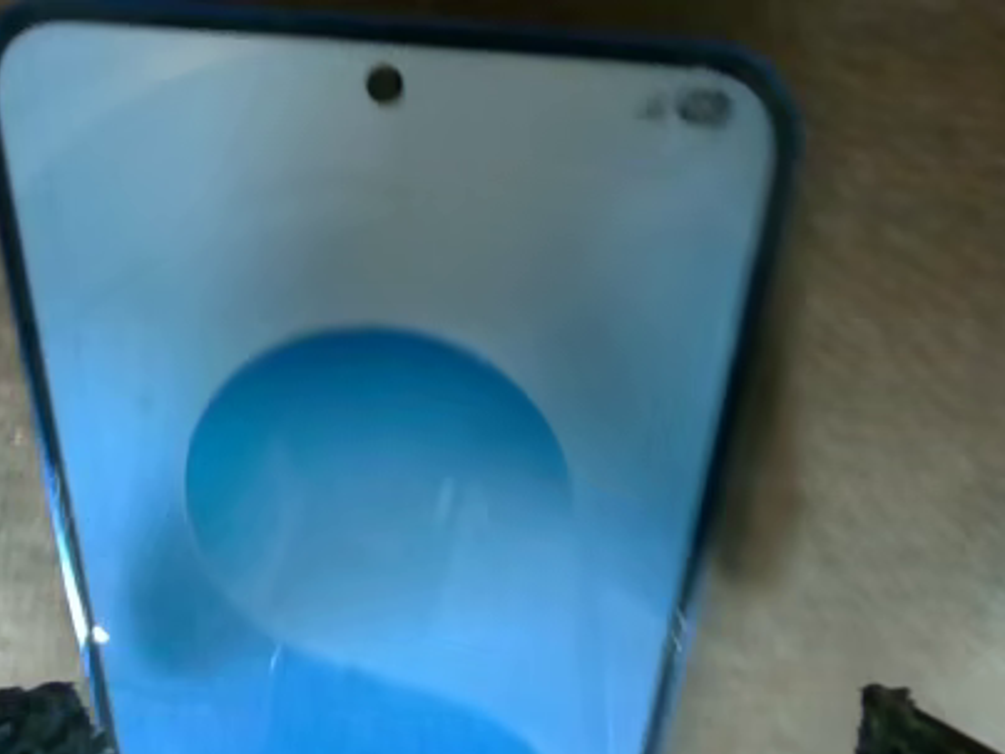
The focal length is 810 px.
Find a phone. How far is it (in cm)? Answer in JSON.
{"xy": [391, 237], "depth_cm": 8.3}
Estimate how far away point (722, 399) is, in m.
0.093
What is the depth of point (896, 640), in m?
0.112
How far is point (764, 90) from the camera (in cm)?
8.0
